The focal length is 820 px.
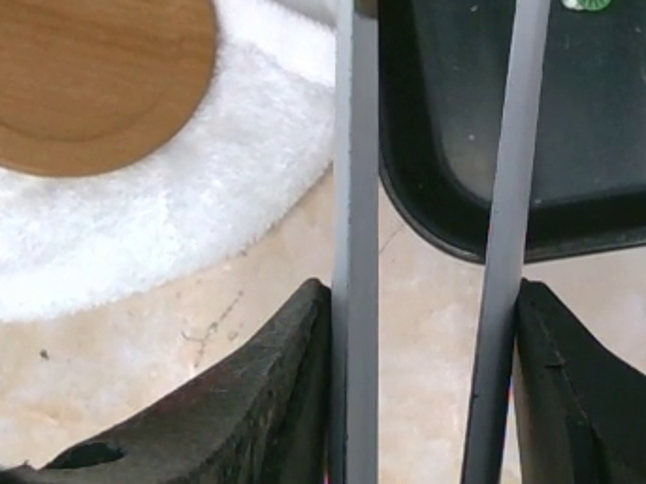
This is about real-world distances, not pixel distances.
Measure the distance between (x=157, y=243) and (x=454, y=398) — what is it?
0.109m

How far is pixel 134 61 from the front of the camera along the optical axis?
264 millimetres

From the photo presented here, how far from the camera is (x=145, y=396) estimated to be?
30.6 centimetres

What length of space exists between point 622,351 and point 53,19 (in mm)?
204

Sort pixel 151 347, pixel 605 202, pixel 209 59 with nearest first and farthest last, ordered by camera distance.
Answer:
1. pixel 605 202
2. pixel 209 59
3. pixel 151 347

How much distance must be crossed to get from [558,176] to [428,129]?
0.045 metres

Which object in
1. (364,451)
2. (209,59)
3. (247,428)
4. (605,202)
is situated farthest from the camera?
(209,59)

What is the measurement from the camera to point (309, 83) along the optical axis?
0.860ft

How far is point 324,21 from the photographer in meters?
0.268

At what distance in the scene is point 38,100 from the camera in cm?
25.6

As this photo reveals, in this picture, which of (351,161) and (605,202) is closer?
(351,161)

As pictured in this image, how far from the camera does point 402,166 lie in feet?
0.816

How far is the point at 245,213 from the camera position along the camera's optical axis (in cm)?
27.3

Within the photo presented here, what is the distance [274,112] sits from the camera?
0.874ft

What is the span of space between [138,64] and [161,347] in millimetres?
100

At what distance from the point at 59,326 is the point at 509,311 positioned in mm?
224

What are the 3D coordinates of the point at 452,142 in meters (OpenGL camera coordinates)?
(0.043, 0.033, -0.261)

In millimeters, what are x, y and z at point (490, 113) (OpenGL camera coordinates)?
(54, 41, -256)

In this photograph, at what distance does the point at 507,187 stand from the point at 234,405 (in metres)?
0.061

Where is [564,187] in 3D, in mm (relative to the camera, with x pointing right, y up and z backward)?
(77, 17, -250)

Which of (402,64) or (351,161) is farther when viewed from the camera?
(402,64)

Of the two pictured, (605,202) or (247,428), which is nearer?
(247,428)

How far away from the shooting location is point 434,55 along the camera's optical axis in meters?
0.261
